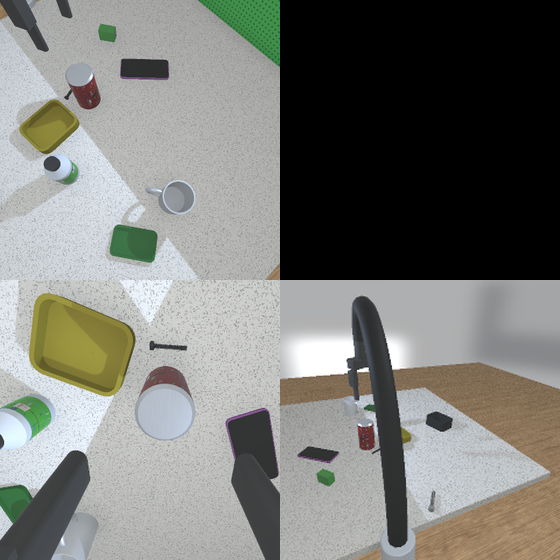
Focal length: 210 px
(1) Check if the can at (165, 404) is closer to camera than the bolt at (166, 346). (yes/no)
Solution: yes
(2) Tell me which of the tray at (79, 345) and the mug at (74, 546) is more distant from the lens.
Solution: the mug
(3) Which one is farther, camera-wise: the phone at (254, 439) or the bottle at (13, 425)?
Solution: the phone
(4) Is it the spot at pixel (223, 365) or the spot at pixel (38, 486) that's farther from the camera?
Solution: the spot at pixel (38, 486)
(5) Distance of the spot at pixel (220, 524) from the lens?
Solution: about 0.436 m
(6) Depth estimate for the spot at pixel (184, 295), please.
Solution: about 0.281 m
(7) Depth to the spot at pixel (137, 555), please.
Solution: about 0.504 m
(8) Let me know the depth of the spot at pixel (146, 481).
Solution: about 0.412 m
